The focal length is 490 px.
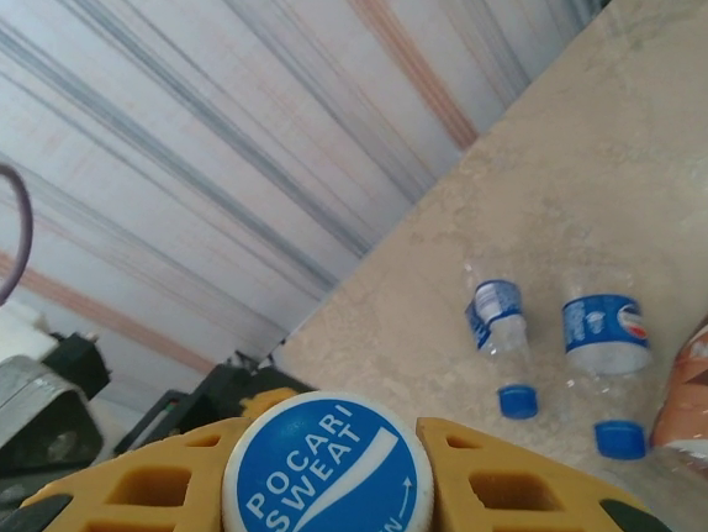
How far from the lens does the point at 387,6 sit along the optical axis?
584 millimetres

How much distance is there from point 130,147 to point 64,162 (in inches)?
2.83

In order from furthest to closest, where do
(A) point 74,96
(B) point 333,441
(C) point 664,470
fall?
1. (A) point 74,96
2. (C) point 664,470
3. (B) point 333,441

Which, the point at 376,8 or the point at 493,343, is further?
the point at 376,8

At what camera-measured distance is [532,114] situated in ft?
2.00

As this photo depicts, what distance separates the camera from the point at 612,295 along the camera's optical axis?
379mm

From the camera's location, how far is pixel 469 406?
46.1 centimetres

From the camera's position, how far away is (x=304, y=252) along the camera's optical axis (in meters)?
0.71

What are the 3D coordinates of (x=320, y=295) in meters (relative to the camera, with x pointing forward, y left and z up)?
(0.760, 0.054, -0.046)

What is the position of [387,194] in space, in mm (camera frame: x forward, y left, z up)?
(717, -49, 105)

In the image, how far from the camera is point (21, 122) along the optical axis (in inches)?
19.51

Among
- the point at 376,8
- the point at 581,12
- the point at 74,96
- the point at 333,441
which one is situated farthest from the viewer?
the point at 581,12

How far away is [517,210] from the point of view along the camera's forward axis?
54.7 centimetres

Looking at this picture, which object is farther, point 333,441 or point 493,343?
point 493,343

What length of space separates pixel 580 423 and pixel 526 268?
164 millimetres

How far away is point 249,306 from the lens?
0.72 meters

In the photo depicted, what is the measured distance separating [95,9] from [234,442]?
543 mm

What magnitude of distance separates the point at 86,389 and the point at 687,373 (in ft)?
1.13

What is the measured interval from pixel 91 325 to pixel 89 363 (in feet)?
1.84

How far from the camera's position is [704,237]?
40.9 centimetres

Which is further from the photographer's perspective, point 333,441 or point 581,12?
point 581,12

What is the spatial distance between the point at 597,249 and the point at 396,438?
0.45 meters

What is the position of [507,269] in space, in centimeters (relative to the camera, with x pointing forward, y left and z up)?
(51.5, -16.0, -0.4)
